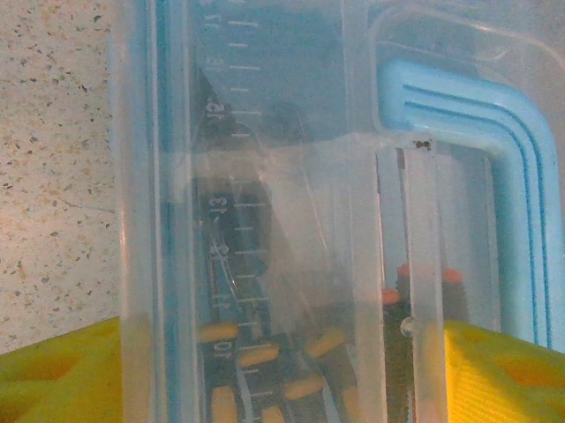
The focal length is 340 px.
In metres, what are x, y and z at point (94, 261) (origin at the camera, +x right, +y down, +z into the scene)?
(-0.098, 0.026, 0.178)

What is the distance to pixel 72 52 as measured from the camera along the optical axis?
0.588 feet

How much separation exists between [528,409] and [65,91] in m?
0.22

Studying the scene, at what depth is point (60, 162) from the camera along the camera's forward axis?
17.6 centimetres

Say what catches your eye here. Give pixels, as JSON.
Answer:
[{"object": "ruler", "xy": [231, 206]}, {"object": "blue handle", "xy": [467, 97]}]

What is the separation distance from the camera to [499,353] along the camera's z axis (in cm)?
7.0

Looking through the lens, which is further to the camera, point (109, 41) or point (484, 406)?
point (109, 41)

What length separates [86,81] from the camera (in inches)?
7.10

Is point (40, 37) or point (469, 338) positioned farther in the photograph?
point (40, 37)

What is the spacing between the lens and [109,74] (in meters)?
0.18

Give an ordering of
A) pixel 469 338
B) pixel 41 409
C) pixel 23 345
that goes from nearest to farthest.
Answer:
1. pixel 41 409
2. pixel 469 338
3. pixel 23 345

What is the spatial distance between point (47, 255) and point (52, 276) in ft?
0.04

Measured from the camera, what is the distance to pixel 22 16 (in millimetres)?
174

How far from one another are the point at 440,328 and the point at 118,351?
0.08 metres

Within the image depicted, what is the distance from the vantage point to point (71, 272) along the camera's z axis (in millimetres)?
175

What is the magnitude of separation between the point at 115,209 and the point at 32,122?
59 millimetres

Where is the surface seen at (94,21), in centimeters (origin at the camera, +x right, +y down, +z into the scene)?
(-10.1, -10.2, 18.3)

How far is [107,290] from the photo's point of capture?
0.18 metres
